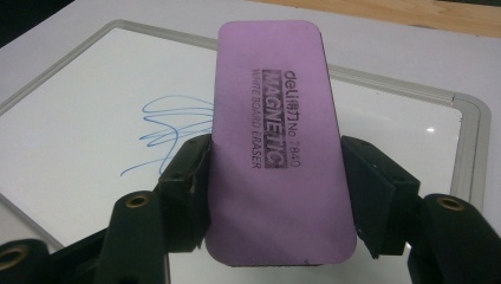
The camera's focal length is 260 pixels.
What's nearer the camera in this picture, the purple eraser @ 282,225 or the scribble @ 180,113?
The purple eraser sits closer.
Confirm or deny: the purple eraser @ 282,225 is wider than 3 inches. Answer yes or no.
No
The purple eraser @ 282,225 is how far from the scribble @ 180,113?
Approximately 18.9 centimeters.
